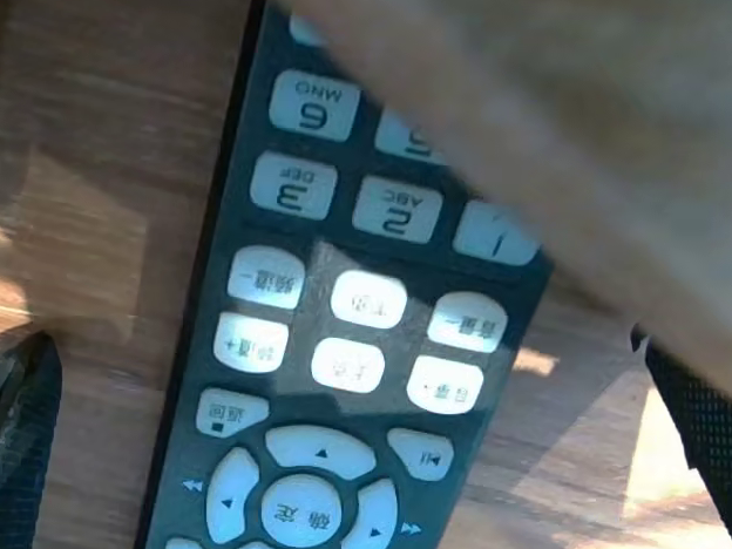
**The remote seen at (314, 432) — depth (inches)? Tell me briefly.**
Close to 4.8 in.

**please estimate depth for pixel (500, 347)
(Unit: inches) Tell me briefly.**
4.7 in.

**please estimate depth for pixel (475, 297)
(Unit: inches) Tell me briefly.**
Looks like 4.6 in.

